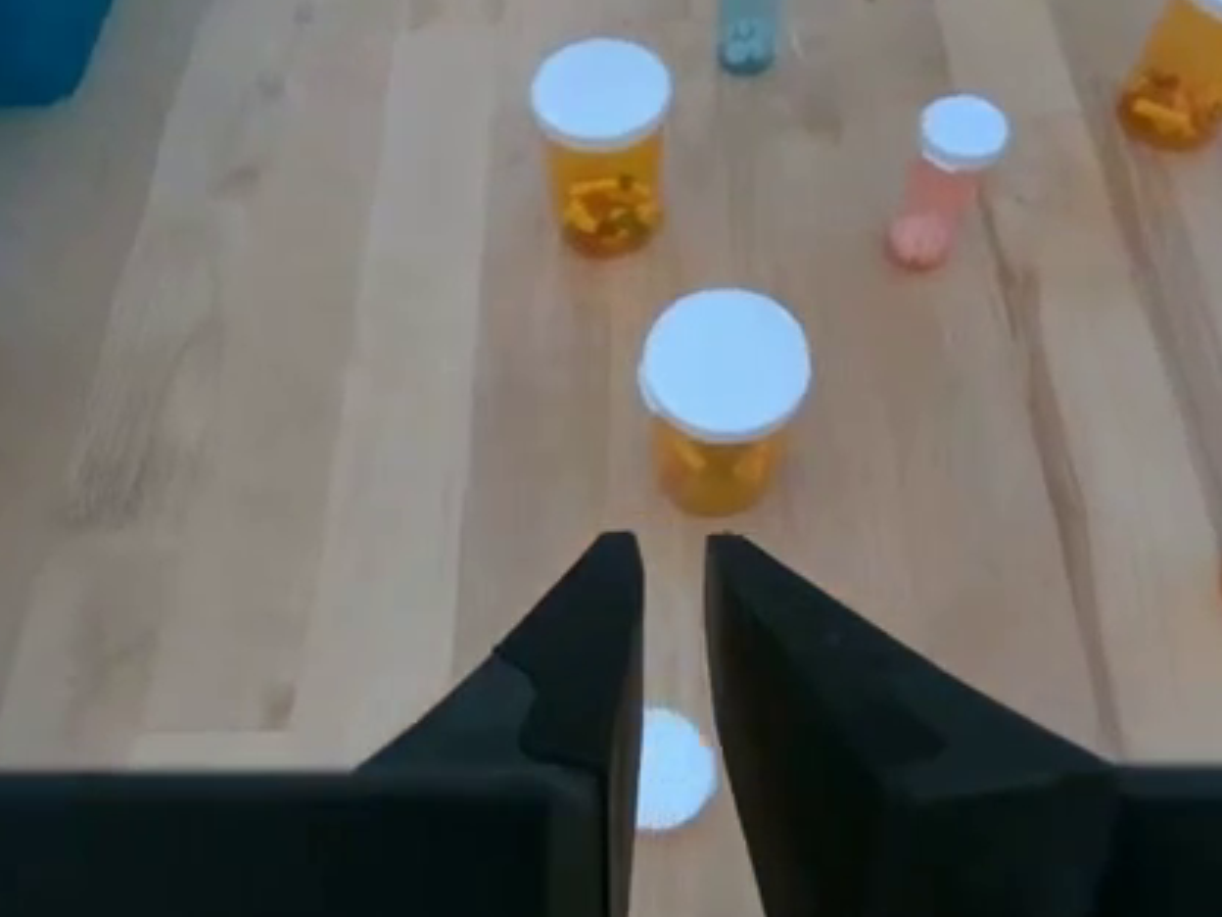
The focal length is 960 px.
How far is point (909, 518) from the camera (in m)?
0.299
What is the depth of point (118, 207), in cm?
38.2
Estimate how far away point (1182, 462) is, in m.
0.302
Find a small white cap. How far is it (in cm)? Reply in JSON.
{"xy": [665, 765], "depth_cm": 21.2}
